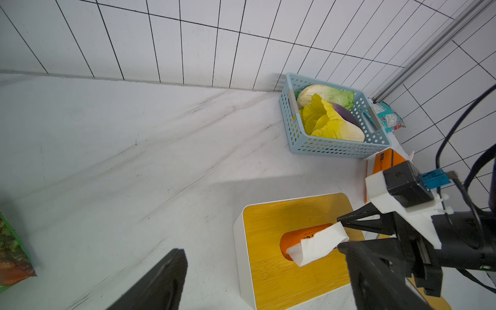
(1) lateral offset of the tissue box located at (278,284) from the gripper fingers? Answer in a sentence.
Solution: The left/right gap between the gripper fingers and the tissue box located at (278,284) measures 2.8 cm to the right.
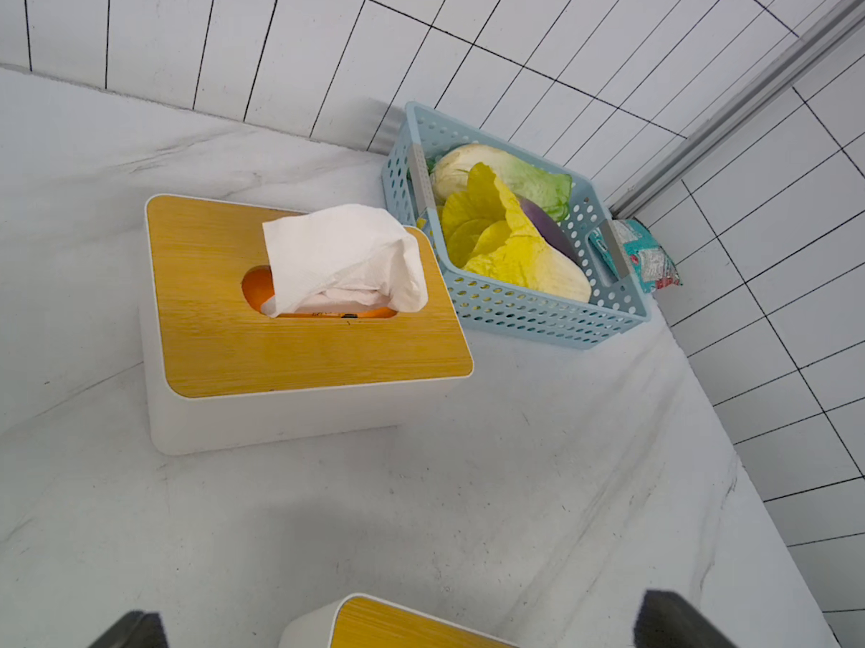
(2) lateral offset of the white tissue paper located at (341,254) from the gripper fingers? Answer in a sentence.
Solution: The left/right gap between the gripper fingers and the white tissue paper located at (341,254) measures 1.7 cm to the left.
